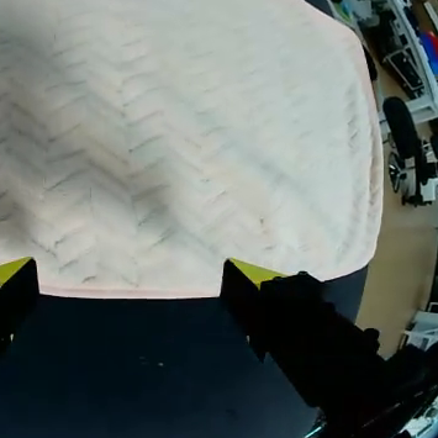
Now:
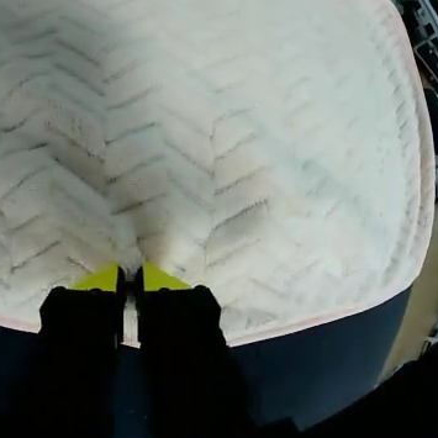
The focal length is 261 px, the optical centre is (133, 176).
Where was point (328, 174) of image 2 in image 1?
[284, 173]
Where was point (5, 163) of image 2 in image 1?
[51, 161]
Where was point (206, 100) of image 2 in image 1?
[196, 119]
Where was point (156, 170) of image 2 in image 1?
[161, 168]
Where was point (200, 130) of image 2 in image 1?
[191, 140]
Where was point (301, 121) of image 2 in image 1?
[264, 134]
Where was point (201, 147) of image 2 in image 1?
[192, 153]
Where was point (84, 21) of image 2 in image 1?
[106, 51]
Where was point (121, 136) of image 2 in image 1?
[137, 144]
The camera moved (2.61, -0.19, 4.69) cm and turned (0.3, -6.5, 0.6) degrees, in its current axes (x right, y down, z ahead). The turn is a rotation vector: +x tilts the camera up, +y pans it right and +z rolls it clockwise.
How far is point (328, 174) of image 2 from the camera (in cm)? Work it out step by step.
Same point in image 1: (284, 173)
Lens distortion: too large to triangulate
Estimated depth ≈ 12.2 cm
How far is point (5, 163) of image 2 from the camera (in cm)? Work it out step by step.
Same point in image 1: (51, 161)
Lens distortion: too large to triangulate
Estimated depth ≈ 10.8 cm
